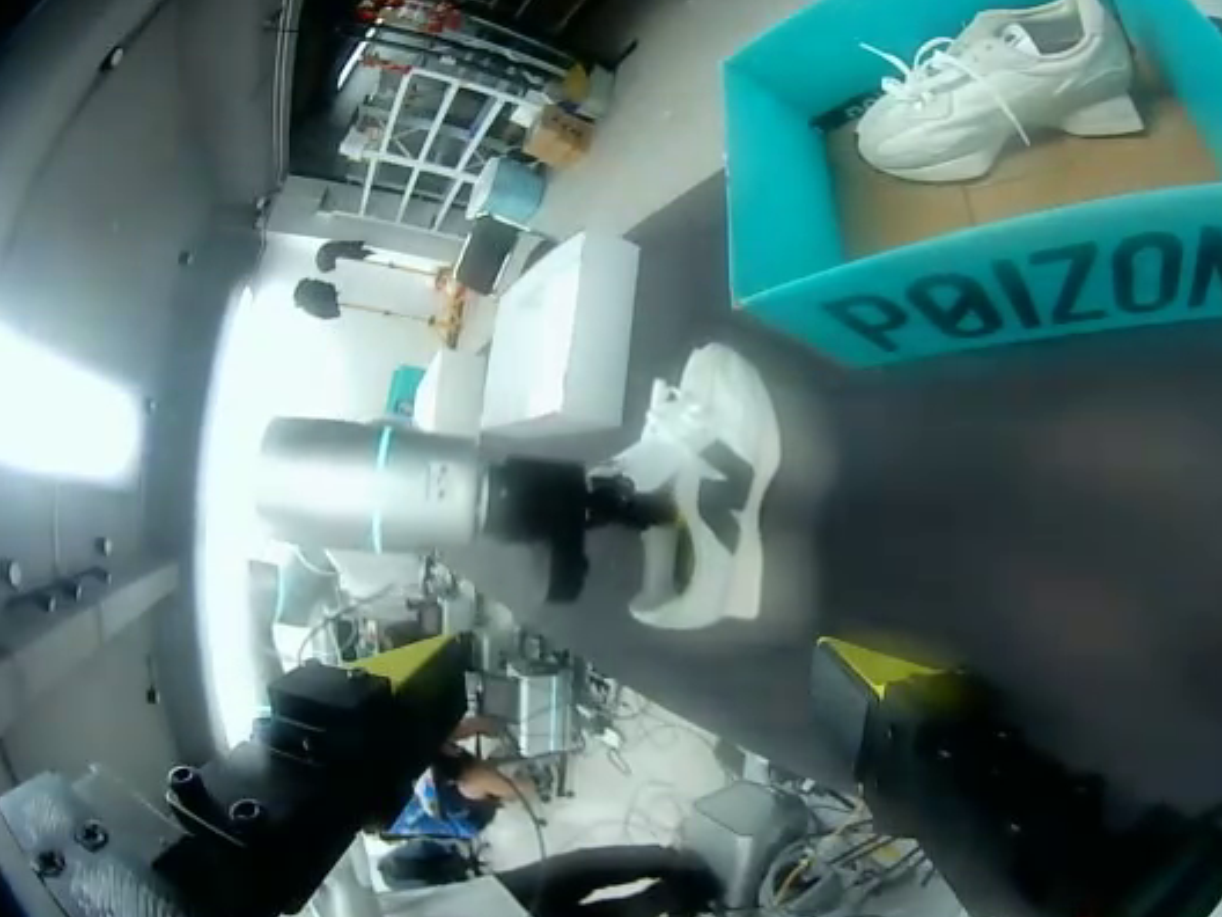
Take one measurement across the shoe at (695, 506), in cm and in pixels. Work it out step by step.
Physical span ≈ 27.7 cm
Edge pixels: (695, 353), (695, 628)
Span in pixels = 628 - 353 = 275 px
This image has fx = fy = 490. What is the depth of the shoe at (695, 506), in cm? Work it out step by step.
Depth = focal length · physical span / span in pixels = 490 · 27.7 / 275 = 49.4 cm
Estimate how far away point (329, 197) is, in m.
3.690
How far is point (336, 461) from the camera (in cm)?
29.7
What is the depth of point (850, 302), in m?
0.277
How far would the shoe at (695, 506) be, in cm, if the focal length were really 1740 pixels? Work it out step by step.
Depth = focal length · physical span / span in pixels = 1740 · 27.7 / 275 = 175.3 cm
